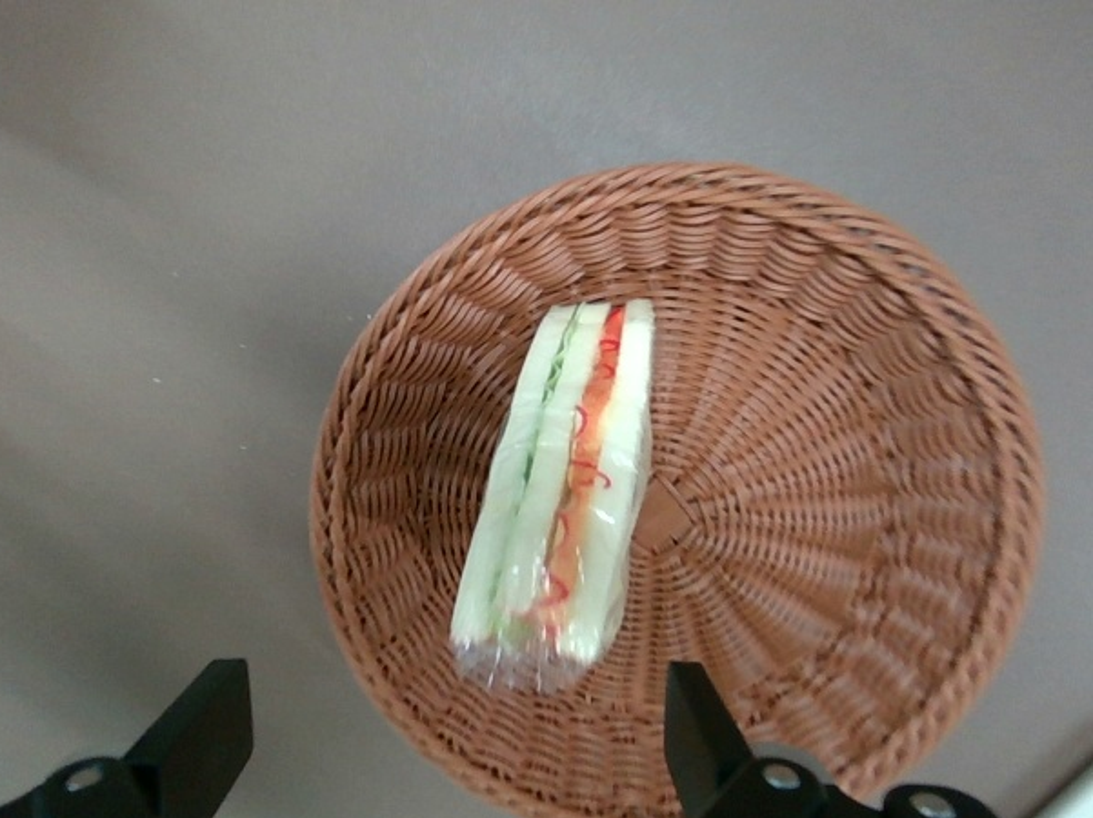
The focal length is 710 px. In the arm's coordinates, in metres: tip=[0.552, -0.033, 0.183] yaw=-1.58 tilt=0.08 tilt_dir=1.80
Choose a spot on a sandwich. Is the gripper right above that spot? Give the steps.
Sandwich: at (564, 484)
Going straight down, the gripper lands at: (493, 568)
Error right in the picture ≈ 0.023 m
Error up in the picture ≈ 0.023 m
Picture right, in the arm's axes = (cos(yaw), sin(yaw)) = (cos(-1.58), sin(-1.58)) = (-0.009, -1.000)
Picture up, in the arm's axes = (-sin(yaw), cos(yaw)) = (1.000, -0.009)
Move = error right × picture right + error up × picture up = 0.023 × (-0.009, -1.000) + 0.023 × (1.000, -0.009) = (0.023, -0.023) m
Goal = tip + move = (0.552, -0.033) + (0.023, -0.023) = (0.575, -0.056) m
Distance to move = √(0.023² + (-0.023)²) = 0.033 m
Lined up (within 0.02 m)? 0.033 ≥ 0.02, so no
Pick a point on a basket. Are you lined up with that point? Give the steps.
Basket: at (837, 473)
Going straight down, the gripper lands at: (493, 568)
Error right in the picture ≈ 0.145 m
Error up in the picture ≈ 0.009 m
Picture right, in the arm's axes = (cos(yaw), sin(yaw)) = (cos(-1.58), sin(-1.58)) = (-0.009, -1.000)
Picture up, in the arm's axes = (-sin(yaw), cos(yaw)) = (1.000, -0.009)
Move = error right × picture right + error up × picture up = 0.145 × (-0.009, -1.000) + 0.009 × (1.000, -0.009) = (0.008, -0.145) m
Goal = tip + move = (0.552, -0.033) + (0.008, -0.145) = (0.560, -0.178) m
Distance to move = √(0.008² + (-0.145)²) = 0.145 m
Lined up (within 0.02 m)? 0.145 ≥ 0.02, so no
